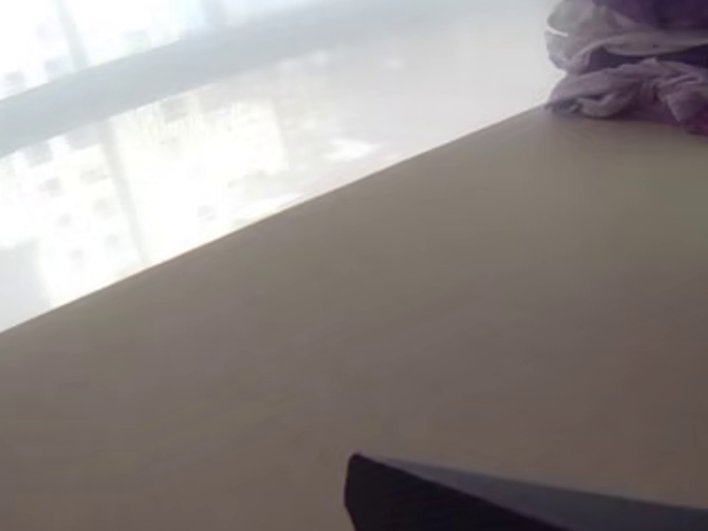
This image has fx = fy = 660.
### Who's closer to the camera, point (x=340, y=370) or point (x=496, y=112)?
Point (x=340, y=370)

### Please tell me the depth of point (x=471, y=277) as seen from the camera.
Approximately 39.9cm

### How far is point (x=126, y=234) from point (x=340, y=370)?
Approximately 43.5cm

